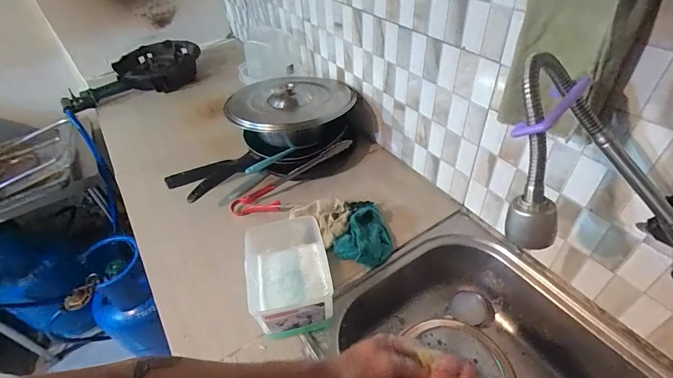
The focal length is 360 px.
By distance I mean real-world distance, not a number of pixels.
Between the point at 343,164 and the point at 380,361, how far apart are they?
1.679ft

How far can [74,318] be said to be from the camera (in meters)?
1.080

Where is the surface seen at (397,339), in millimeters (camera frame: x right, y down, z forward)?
(74, 183, 436)

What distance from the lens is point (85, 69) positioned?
4.698 feet

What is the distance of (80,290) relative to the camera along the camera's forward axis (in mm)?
1080

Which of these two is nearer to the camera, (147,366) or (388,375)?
(147,366)

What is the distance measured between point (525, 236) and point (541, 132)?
0.114 metres

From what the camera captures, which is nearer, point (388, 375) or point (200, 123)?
point (388, 375)

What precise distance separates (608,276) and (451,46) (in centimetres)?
42.4

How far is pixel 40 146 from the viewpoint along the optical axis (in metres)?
1.118

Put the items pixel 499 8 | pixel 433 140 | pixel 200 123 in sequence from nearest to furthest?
pixel 499 8 < pixel 433 140 < pixel 200 123

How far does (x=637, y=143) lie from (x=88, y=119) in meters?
1.536

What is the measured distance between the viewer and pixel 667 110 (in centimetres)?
38.4

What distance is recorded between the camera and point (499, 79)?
1.766ft

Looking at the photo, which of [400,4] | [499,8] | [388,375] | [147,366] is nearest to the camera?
[147,366]

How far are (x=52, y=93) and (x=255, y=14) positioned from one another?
766 mm

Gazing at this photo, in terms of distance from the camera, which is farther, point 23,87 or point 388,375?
point 23,87

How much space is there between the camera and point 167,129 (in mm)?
1191

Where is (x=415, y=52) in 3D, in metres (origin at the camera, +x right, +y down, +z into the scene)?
(0.144, -0.249, 0.654)

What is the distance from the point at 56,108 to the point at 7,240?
46.4cm

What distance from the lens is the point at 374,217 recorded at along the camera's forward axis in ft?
2.358

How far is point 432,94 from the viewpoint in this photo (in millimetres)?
667

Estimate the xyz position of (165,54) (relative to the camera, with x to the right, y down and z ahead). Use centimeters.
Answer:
(-60.7, -48.0, 127.2)
